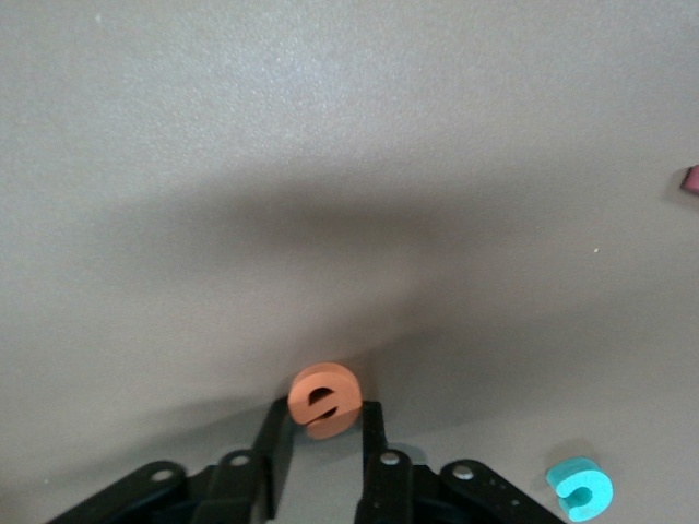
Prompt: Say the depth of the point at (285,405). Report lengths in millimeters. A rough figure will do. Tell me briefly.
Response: 153 millimeters or so.

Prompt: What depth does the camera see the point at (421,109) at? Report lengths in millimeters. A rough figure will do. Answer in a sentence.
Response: I'd say 132 millimeters.

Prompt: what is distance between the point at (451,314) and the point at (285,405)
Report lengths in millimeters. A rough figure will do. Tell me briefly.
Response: roughly 68 millimeters

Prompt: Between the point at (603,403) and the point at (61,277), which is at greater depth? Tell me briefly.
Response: The point at (603,403), I'd say.

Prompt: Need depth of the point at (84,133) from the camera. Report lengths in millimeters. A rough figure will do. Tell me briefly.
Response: Looks like 127 millimeters.

